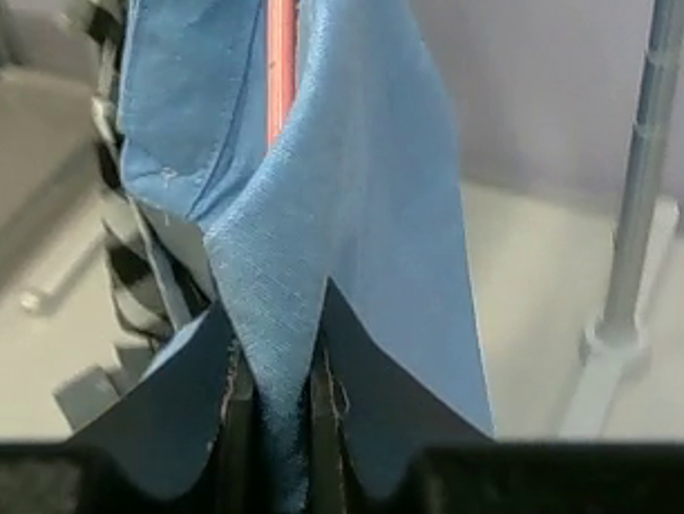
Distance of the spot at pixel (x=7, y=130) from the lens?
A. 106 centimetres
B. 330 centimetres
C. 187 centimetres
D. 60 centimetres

A

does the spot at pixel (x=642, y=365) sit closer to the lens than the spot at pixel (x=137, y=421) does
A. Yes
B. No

B

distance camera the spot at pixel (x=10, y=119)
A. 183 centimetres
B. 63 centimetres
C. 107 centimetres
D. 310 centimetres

C

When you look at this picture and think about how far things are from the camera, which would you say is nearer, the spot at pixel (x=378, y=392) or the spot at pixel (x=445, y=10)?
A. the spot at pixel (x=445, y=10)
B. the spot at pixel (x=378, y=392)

B

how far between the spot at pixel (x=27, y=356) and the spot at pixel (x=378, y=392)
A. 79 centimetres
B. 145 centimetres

A

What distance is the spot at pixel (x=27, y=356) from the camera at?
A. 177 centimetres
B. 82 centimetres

B

